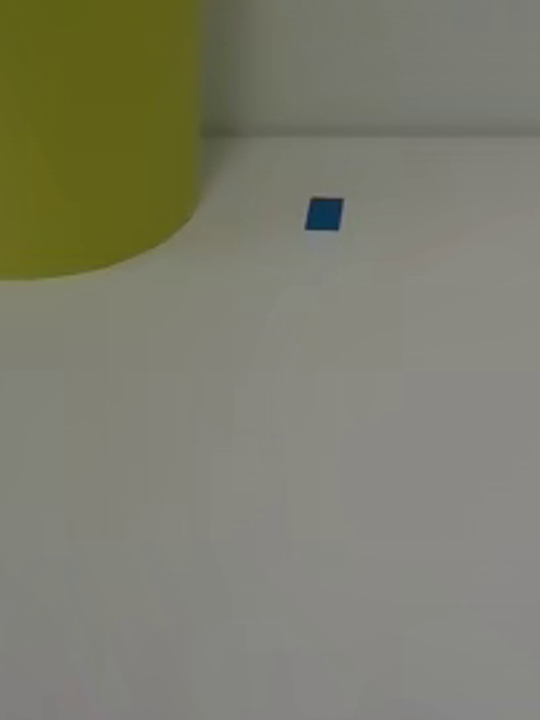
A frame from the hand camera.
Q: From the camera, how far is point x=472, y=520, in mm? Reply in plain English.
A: The estimated depth of point x=472, y=520 from the camera is 382 mm.
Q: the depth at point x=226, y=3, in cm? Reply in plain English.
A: Point x=226, y=3 appears at a camera distance of 60.9 cm.
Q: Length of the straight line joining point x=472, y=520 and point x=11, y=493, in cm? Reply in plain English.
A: The actual distance between point x=472, y=520 and point x=11, y=493 is close to 16.9 cm.
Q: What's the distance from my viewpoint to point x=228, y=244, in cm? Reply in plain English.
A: The range from the camera to point x=228, y=244 is 54.6 cm.
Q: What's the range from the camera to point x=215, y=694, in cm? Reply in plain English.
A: Point x=215, y=694 appears at a camera distance of 33.0 cm.
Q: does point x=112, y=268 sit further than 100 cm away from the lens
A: nope
